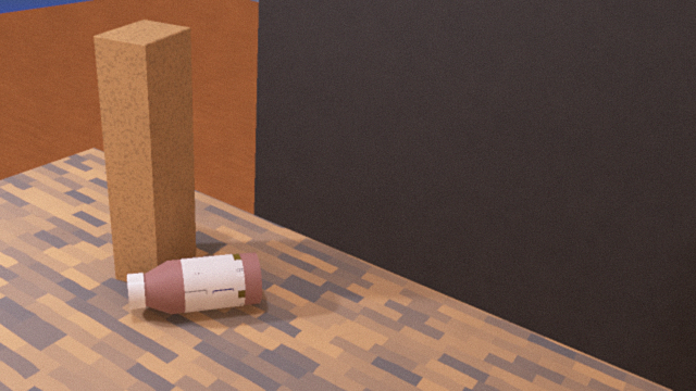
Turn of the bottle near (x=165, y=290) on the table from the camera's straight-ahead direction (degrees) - 69°
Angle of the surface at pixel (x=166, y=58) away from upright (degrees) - 0°
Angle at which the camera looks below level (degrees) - 27°
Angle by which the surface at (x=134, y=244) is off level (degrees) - 90°
